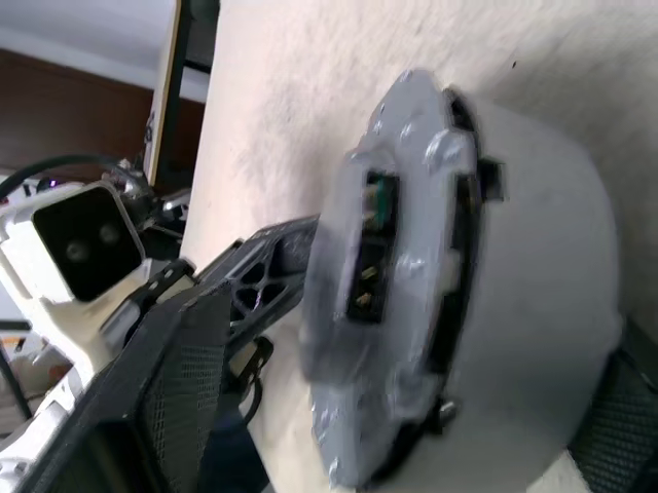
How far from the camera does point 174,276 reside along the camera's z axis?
0.147 meters

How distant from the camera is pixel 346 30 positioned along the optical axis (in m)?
0.172

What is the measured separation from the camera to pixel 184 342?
0.070 meters

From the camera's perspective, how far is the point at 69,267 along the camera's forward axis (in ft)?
0.471

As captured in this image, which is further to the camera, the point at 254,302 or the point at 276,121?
the point at 276,121

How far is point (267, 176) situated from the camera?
25.0cm

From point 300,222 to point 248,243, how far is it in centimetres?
1.7

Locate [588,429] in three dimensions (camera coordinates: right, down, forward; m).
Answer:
(0.041, 0.028, 0.062)

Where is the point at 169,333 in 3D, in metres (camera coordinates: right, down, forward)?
(-0.026, 0.014, 0.067)

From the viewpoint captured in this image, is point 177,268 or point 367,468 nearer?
point 367,468

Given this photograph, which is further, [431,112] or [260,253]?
[260,253]

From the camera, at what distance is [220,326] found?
3.54 inches

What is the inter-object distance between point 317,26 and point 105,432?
20.3 cm

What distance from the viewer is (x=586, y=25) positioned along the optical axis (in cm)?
8.0

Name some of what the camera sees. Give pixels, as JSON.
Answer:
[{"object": "housing", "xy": [545, 267]}]

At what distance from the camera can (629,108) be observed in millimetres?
72

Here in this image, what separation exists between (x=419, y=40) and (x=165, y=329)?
116mm
